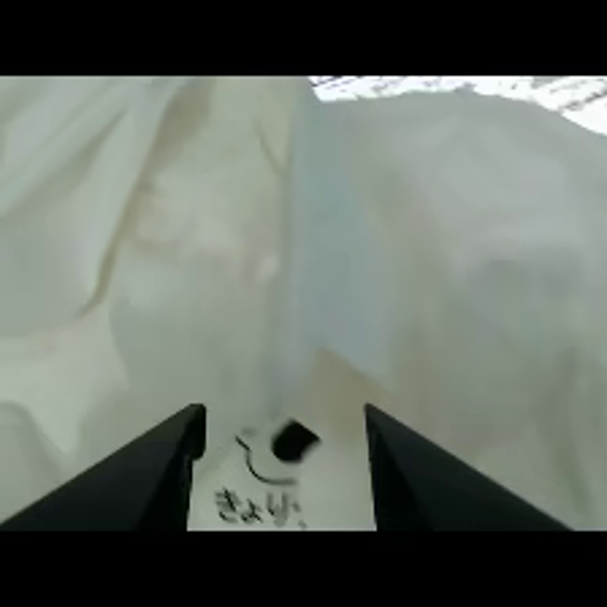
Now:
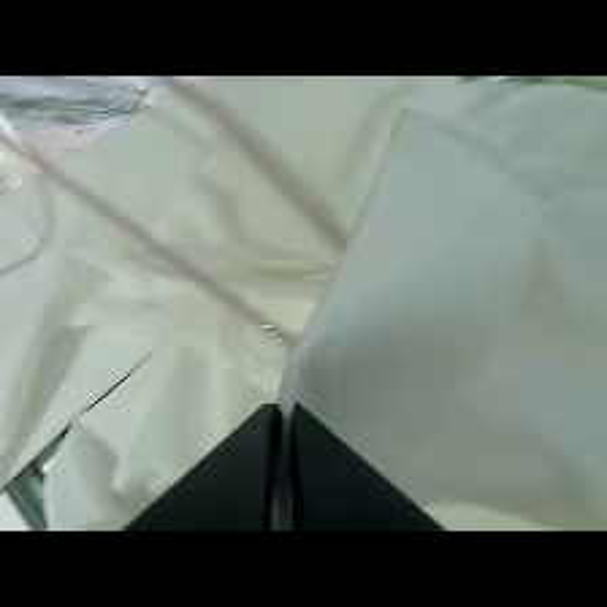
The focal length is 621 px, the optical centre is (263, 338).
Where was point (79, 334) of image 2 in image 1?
out of view
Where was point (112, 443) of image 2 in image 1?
out of view
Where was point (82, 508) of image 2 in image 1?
out of view
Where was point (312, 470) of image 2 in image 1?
on the gripper
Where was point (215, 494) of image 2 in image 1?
on the gripper
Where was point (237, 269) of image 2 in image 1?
out of view
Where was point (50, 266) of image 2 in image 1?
out of view
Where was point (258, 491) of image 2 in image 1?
on the gripper
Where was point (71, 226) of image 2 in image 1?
out of view
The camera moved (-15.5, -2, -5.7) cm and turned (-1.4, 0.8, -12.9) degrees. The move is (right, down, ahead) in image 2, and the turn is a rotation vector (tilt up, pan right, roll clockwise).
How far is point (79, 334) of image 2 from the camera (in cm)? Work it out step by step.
Match in image 1: out of view, so can't triangulate
Depth ≈ 40.6 cm
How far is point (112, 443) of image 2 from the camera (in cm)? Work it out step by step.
Match in image 1: out of view, so can't triangulate
Depth ≈ 39.5 cm
